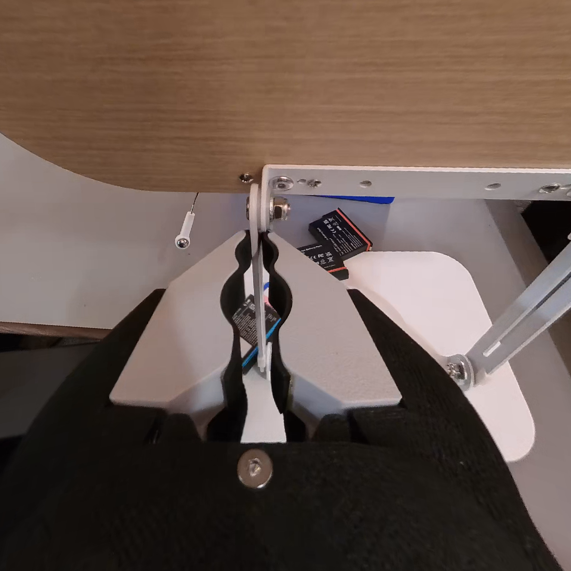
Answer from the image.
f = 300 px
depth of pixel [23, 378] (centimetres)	23.7
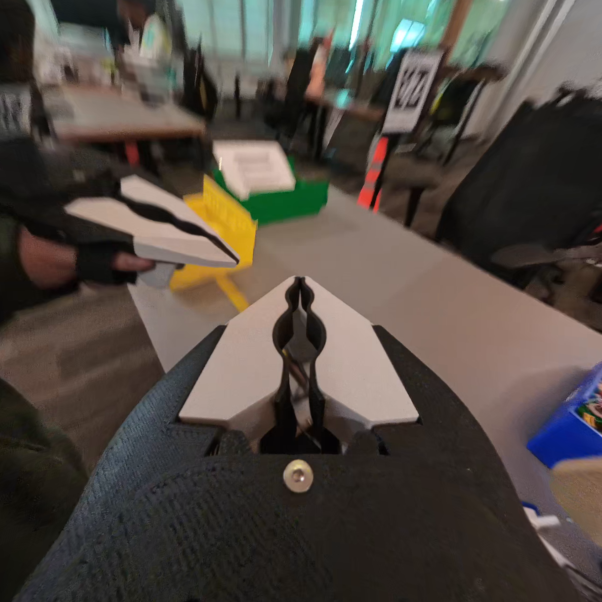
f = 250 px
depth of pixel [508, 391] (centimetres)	42.1
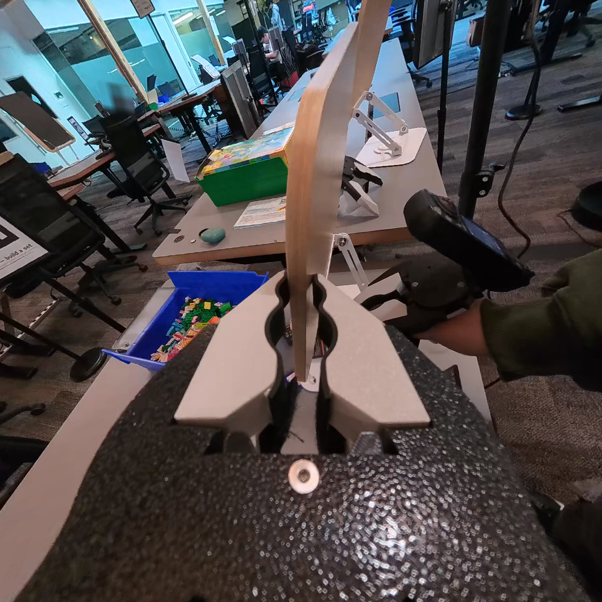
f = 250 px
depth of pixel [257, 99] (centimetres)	453.8
